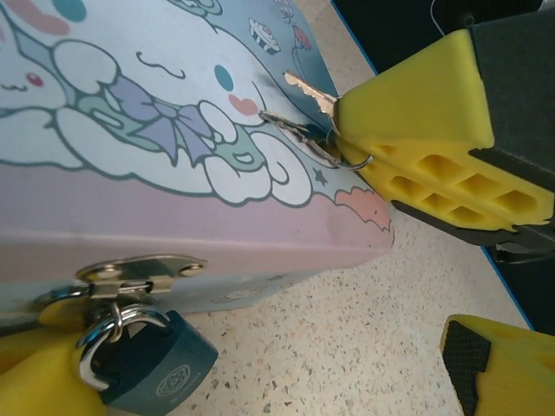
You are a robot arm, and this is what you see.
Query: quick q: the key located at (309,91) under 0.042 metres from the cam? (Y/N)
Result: N.
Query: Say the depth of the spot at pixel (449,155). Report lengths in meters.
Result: Close to 0.086 metres.
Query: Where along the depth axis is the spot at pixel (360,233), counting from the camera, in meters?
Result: About 0.098 metres from the camera.
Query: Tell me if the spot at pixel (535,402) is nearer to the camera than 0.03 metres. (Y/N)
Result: N.
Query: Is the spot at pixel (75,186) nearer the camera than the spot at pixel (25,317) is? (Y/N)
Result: Y.
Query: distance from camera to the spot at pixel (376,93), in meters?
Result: I'd say 0.096 metres.
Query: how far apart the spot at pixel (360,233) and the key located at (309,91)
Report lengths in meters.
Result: 0.044 metres or so.
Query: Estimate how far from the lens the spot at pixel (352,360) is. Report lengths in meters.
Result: Roughly 0.185 metres from the viewpoint.
